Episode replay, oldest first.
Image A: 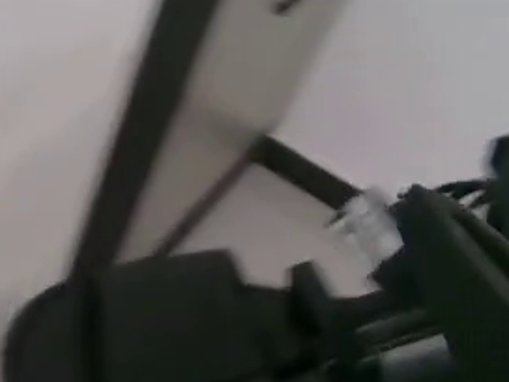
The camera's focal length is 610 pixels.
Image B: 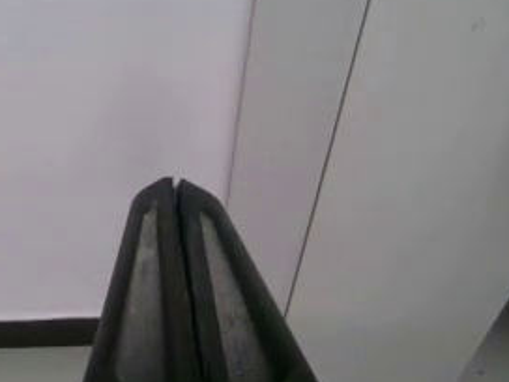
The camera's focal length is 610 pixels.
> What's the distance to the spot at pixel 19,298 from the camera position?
That's 0.87 m.
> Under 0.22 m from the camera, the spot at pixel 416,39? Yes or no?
no
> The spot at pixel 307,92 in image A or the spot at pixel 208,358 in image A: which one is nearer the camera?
The spot at pixel 208,358 in image A is closer.
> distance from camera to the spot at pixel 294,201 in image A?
I'd say 1.50 m.
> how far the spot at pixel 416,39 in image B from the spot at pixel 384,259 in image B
Close to 0.22 m.
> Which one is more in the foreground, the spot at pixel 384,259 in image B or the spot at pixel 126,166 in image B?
I'd say the spot at pixel 384,259 in image B.
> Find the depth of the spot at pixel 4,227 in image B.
Estimated at 0.78 m.
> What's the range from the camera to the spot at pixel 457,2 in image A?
Depth: 1.27 m.
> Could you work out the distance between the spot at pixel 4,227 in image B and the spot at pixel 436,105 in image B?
That's roughly 0.56 m.
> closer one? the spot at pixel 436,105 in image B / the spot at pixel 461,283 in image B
The spot at pixel 436,105 in image B is the nearer one.
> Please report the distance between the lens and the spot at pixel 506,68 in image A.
1.29 m or so.
